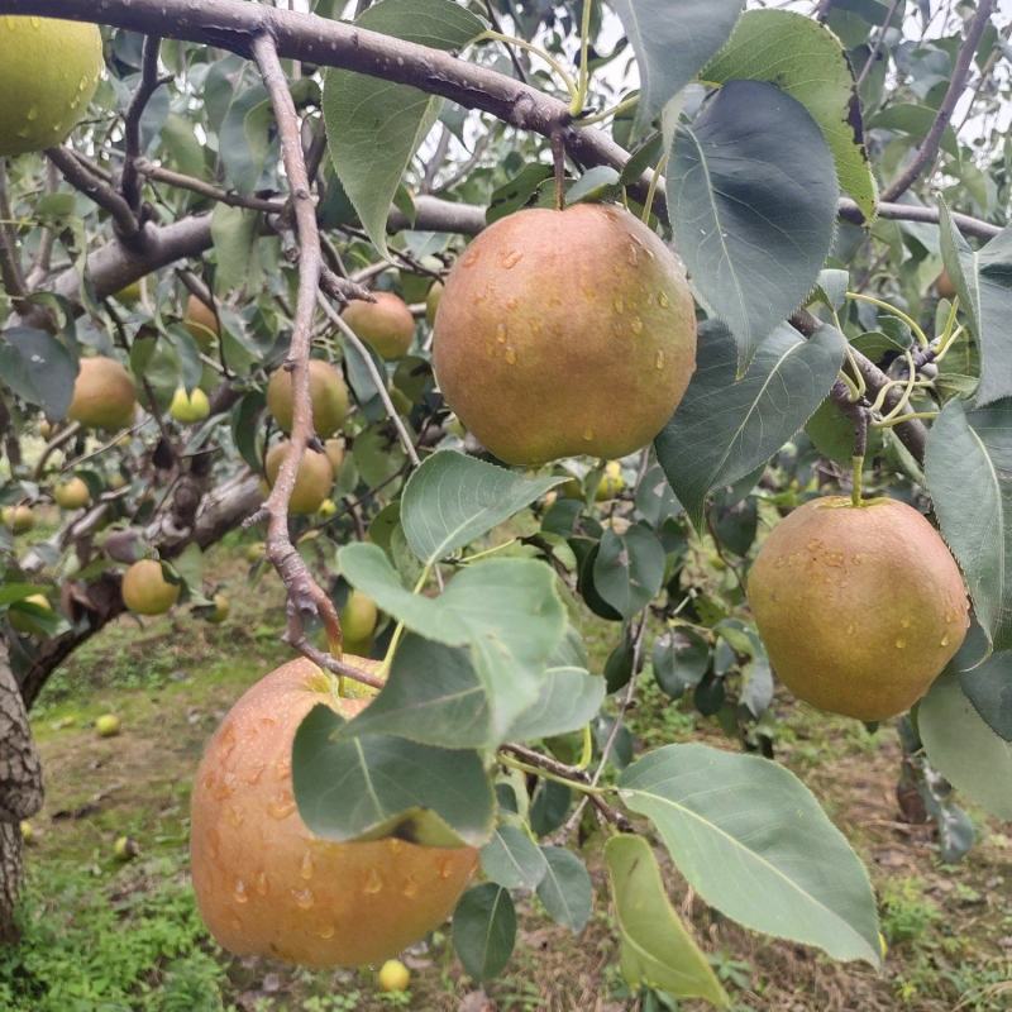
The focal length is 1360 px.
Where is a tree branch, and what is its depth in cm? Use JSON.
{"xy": [134, 122], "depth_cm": 76.6}
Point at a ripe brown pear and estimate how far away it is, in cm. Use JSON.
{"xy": [294, 862], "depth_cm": 41.6}
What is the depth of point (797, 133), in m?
0.47
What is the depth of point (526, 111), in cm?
49.9
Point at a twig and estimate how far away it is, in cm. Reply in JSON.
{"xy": [297, 368], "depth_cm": 42.2}
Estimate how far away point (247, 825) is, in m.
0.42
